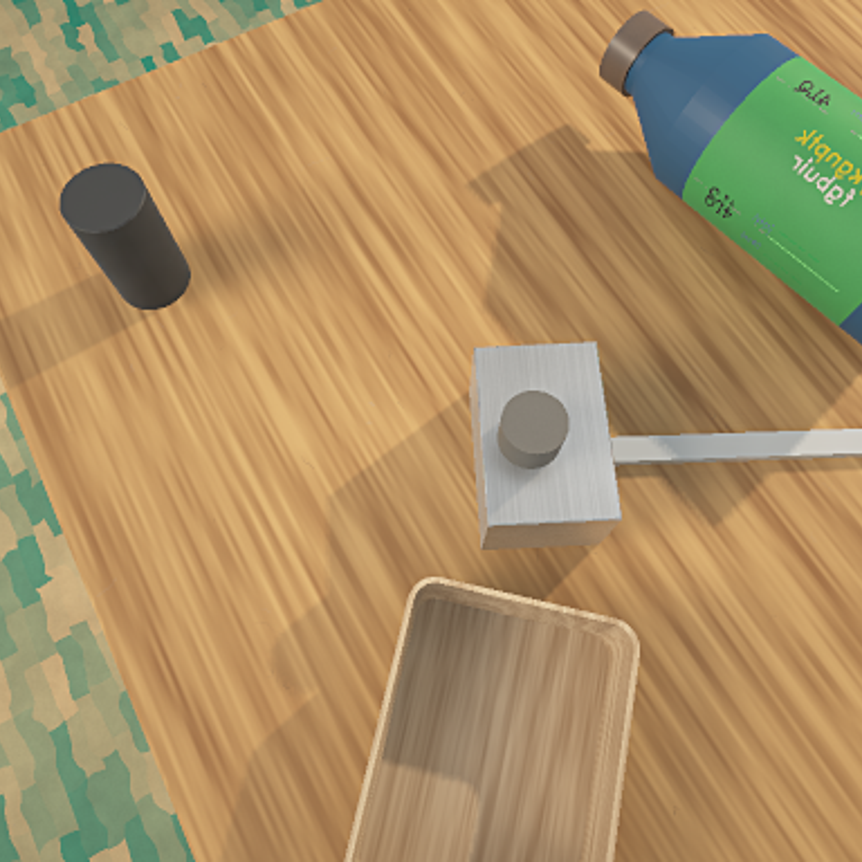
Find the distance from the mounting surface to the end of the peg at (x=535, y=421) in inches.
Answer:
0.6 inches
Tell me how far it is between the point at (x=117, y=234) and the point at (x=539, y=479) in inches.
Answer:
6.6 inches
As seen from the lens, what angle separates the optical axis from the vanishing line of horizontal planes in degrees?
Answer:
69°
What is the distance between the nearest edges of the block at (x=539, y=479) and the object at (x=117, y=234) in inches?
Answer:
4.9 inches
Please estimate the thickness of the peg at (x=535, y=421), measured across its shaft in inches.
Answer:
0.8 inches
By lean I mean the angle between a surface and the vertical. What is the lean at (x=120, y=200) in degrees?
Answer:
90°
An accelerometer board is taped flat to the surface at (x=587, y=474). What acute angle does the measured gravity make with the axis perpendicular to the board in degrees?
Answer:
0°
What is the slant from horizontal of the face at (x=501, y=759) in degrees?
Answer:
0°
